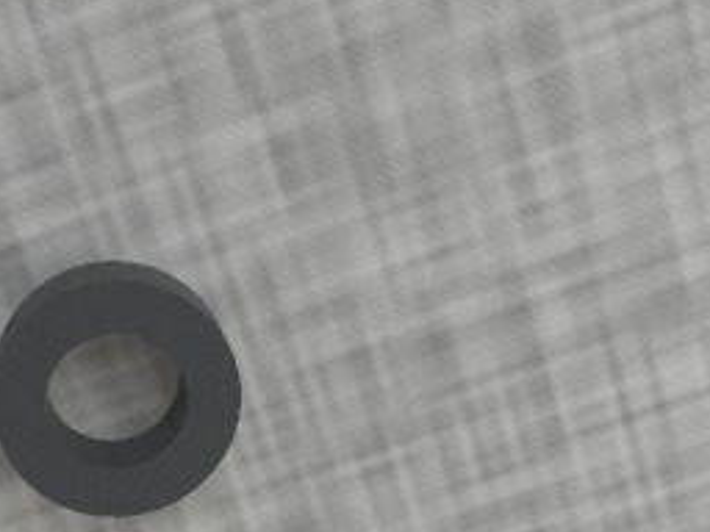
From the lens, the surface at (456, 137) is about 0.351m away.
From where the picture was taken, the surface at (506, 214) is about 0.358m away.
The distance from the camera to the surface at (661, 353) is 0.374m.
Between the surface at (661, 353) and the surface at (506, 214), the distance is 0.052m.
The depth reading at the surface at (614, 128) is 0.358m.
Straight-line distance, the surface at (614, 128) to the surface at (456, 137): 0.036m.
